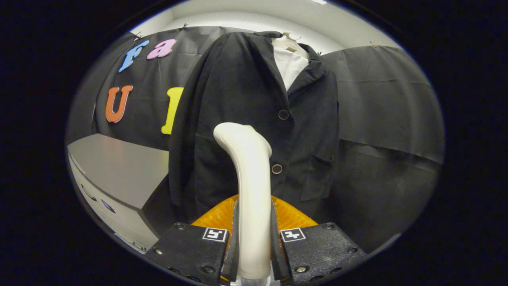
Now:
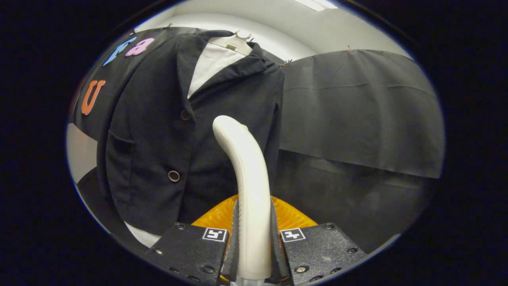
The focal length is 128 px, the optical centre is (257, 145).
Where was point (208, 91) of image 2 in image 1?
[296, 93]
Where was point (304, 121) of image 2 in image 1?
[350, 113]
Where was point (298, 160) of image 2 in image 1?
[347, 147]
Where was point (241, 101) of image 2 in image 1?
[318, 101]
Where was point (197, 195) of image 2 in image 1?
[292, 182]
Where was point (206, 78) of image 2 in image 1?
[289, 81]
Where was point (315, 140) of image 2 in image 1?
[361, 130]
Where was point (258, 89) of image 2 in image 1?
[326, 90]
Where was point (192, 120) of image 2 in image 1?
[290, 118]
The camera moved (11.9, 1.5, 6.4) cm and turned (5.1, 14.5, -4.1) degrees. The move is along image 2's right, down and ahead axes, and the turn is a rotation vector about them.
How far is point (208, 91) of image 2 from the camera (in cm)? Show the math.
Match in image 1: (296, 93)
Lens distortion: too large to triangulate
Depth by eye ≈ 20.8 cm
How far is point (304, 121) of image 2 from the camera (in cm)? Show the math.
Match in image 1: (350, 113)
Lens distortion: too large to triangulate
Depth by eye ≈ 52.0 cm
